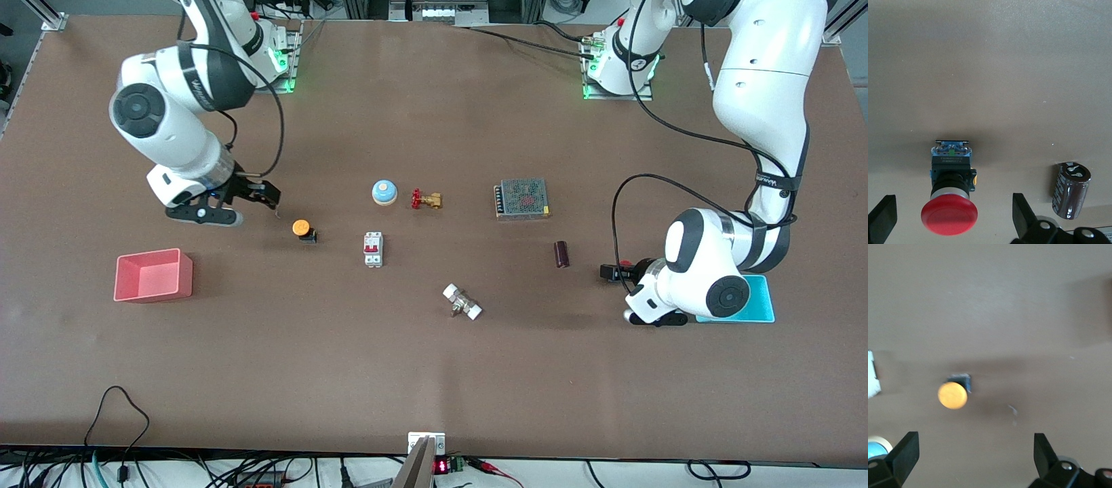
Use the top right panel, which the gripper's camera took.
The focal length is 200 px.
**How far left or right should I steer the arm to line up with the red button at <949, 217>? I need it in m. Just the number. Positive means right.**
-0.002

